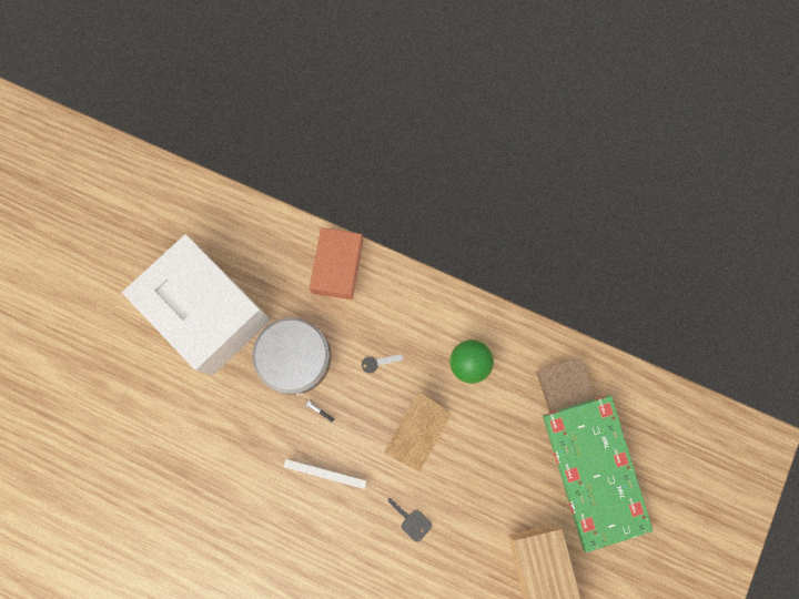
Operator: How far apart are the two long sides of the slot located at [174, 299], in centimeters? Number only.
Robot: 1.8
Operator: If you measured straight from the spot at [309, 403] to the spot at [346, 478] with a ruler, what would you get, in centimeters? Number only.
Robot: 9.3
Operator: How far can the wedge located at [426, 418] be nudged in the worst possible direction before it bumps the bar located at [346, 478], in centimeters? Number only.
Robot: 3.6
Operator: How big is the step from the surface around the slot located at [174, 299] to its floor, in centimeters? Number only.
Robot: 0.7
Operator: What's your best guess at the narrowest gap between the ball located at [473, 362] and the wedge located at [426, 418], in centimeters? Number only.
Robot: 3.6
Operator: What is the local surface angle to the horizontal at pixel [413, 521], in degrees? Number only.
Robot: 0
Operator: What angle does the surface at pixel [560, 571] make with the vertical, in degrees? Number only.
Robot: 90
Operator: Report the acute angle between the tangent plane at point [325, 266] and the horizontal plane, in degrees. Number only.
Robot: 0
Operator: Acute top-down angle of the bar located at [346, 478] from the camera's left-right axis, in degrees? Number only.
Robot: 15
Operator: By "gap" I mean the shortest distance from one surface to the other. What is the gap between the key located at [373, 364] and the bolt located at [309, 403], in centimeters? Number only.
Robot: 6.2
